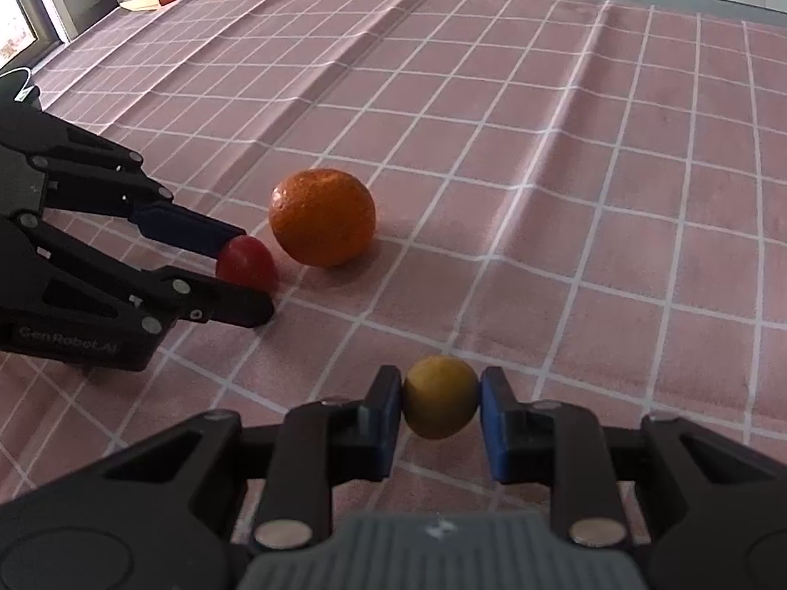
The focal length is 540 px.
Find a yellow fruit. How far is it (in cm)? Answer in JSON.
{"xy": [440, 391], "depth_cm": 14.2}
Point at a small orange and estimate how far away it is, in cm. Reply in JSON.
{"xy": [321, 214], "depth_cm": 21.2}
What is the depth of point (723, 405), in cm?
16.7
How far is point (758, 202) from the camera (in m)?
0.228
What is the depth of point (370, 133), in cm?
30.3
